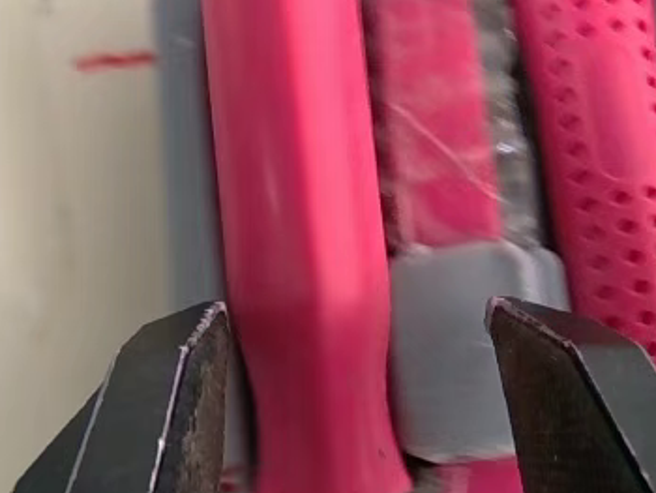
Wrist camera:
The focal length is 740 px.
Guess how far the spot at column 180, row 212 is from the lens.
Looks like 10.9cm.
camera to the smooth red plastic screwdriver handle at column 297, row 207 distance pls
Somewhere near 9.9cm.
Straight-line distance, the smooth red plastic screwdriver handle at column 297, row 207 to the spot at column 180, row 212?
Best guess: 2.0cm.
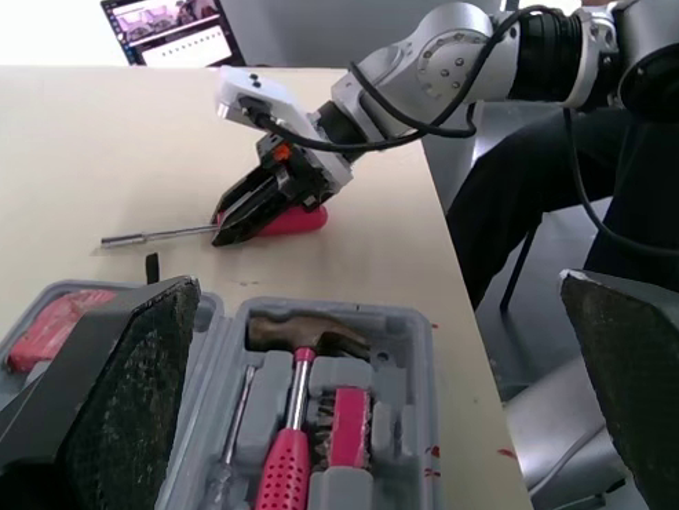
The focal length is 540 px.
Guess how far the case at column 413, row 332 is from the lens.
Looks like 31.5cm.
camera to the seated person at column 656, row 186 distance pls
Somewhere near 81.6cm.
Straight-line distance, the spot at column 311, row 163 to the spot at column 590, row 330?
Best guess: 30.0cm.
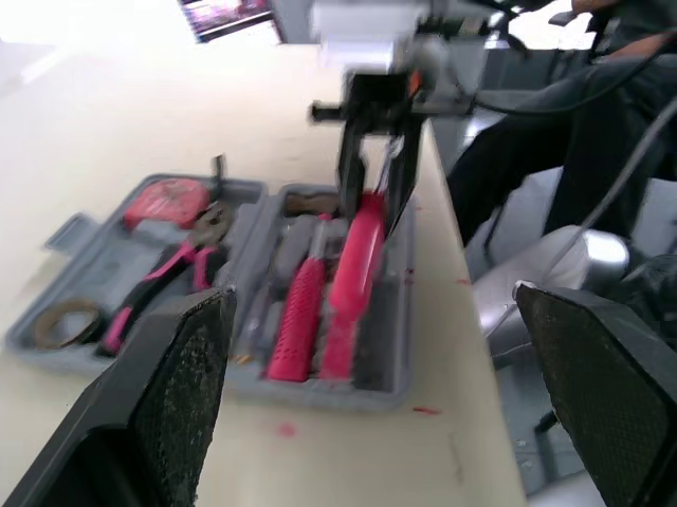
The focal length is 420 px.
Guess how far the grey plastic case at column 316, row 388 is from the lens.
Looks like 22.9cm.
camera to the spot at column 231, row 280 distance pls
Somewhere near 27.7cm.
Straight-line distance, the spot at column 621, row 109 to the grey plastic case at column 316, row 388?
Best guess: 83.3cm.
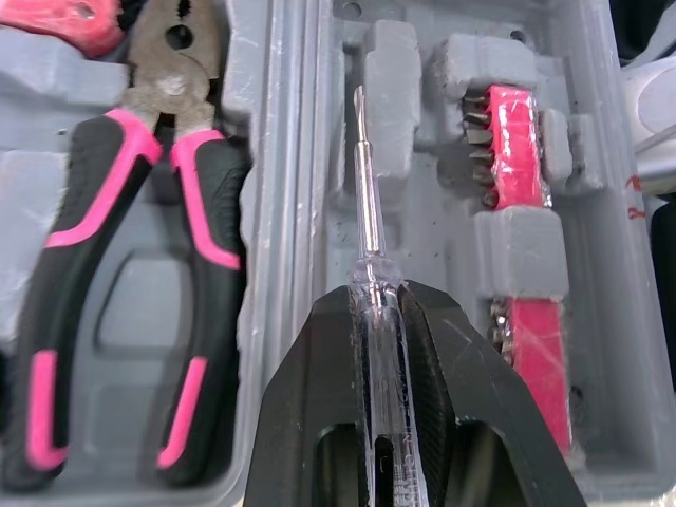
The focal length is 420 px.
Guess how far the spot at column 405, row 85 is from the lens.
Looks like 14.3cm.
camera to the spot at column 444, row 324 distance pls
Somewhere near 7.4cm.
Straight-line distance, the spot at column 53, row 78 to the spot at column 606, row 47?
Best guess: 19.4cm.
